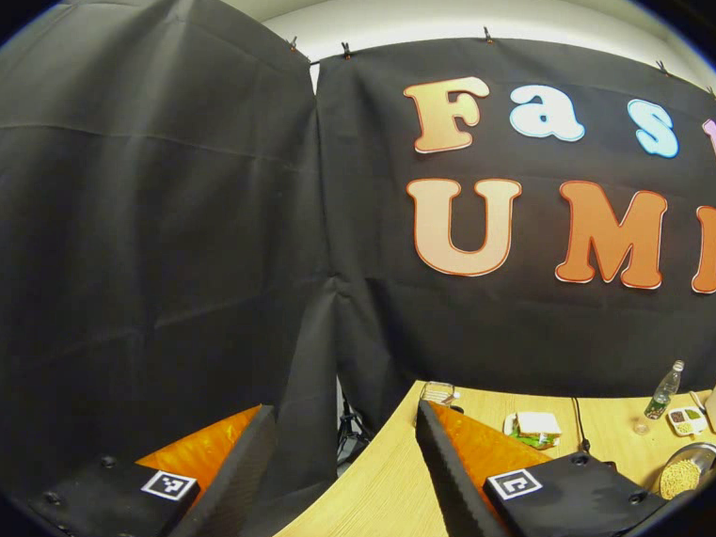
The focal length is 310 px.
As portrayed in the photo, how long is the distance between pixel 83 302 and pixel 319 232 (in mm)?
728

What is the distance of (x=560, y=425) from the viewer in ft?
1.750

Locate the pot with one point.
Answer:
(685, 471)

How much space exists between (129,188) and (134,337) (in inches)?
11.06

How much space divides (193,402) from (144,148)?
0.554 m

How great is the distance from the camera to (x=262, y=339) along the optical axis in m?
0.675

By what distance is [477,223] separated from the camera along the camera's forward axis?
802mm

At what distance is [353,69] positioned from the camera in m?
0.934

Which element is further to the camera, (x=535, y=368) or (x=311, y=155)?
(x=311, y=155)

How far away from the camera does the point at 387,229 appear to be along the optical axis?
96.2 centimetres

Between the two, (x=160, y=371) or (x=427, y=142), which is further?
(x=427, y=142)

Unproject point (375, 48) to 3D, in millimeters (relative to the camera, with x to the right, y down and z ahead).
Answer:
(88, -987, 885)

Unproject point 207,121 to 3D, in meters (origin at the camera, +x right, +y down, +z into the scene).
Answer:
(-0.317, -0.363, 0.517)

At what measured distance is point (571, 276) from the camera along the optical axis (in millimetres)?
662

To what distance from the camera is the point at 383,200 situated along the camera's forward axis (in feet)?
3.133

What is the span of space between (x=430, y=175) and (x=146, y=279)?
2.635 ft

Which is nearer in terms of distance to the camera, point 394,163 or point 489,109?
point 489,109

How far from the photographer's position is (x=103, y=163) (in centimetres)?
32.1
